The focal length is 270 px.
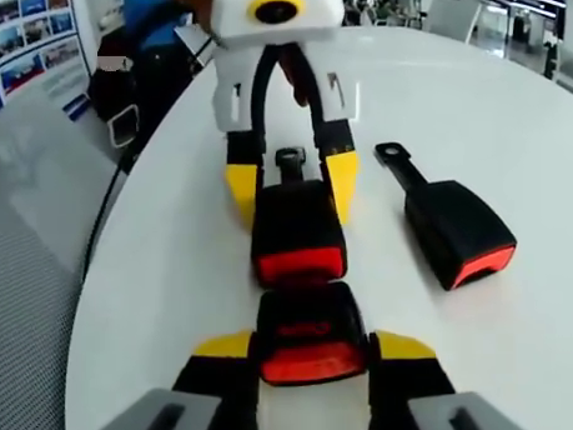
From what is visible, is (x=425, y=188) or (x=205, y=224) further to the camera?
(x=205, y=224)

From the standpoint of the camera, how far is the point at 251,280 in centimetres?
16.1

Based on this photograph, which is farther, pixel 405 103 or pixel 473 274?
pixel 405 103

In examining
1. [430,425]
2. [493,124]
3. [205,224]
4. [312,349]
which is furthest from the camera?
[493,124]

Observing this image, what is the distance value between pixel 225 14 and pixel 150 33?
943mm

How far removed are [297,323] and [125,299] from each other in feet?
0.451

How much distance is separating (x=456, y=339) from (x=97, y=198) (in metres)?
0.355

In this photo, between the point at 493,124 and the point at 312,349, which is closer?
the point at 312,349

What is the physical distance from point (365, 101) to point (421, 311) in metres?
0.296

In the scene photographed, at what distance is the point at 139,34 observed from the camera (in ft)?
2.249

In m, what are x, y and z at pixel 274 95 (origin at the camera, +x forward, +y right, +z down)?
(0.396, -0.023, -0.193)

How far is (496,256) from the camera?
0.112 metres

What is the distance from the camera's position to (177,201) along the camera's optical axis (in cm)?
23.4

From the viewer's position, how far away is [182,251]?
0.188 m

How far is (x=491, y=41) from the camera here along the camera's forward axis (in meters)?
3.271

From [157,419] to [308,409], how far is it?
0.264 ft

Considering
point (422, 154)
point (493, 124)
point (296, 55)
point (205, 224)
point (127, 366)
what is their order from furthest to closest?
point (493, 124) → point (422, 154) → point (205, 224) → point (296, 55) → point (127, 366)

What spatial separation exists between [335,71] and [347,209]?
3.67 inches

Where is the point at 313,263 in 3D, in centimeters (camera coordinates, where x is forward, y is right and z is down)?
(13.2, 1.4, 2.4)

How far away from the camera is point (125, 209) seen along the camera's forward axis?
0.804 ft

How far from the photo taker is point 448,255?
11.9 cm

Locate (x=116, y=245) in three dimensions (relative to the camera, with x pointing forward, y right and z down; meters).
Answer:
(0.207, -0.158, 0.027)

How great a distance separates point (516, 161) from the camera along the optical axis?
0.200 metres
